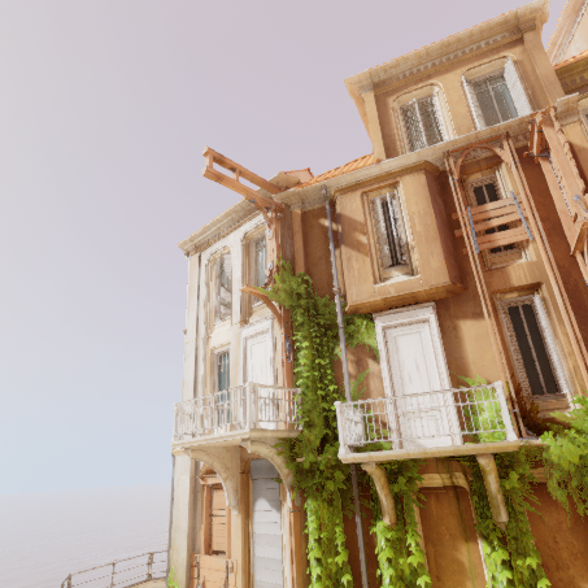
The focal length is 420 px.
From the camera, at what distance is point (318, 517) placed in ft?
33.8

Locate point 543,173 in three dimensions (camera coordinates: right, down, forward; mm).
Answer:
(6814, -3321, 11186)

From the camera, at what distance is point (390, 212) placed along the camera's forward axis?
1222 centimetres

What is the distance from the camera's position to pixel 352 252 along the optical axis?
40.2ft

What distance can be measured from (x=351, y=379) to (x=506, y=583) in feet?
17.5

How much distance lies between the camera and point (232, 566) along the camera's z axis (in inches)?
469

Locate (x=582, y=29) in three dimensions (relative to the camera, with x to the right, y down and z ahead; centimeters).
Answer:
(1076, -991, 1509)

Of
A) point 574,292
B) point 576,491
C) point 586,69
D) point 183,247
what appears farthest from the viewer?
point 183,247

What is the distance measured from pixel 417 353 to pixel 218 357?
25.4 ft

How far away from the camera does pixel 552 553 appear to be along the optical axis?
8.58 metres

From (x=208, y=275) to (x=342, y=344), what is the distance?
7392mm

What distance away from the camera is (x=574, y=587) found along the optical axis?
27.2 ft

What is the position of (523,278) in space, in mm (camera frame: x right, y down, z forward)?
(5868, -418, 10538)

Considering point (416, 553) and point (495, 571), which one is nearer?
point (495, 571)

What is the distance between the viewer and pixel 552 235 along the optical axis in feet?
34.7

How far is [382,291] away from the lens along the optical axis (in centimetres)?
1145

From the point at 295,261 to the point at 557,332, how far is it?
24.3 ft

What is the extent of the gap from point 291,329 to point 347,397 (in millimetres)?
2626

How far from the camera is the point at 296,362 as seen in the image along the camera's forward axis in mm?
12037

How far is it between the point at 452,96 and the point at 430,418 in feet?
32.7

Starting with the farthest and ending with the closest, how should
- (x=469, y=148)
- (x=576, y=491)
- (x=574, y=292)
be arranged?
1. (x=469, y=148)
2. (x=574, y=292)
3. (x=576, y=491)

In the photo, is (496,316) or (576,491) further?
(496,316)

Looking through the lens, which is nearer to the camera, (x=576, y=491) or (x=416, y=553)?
(x=576, y=491)
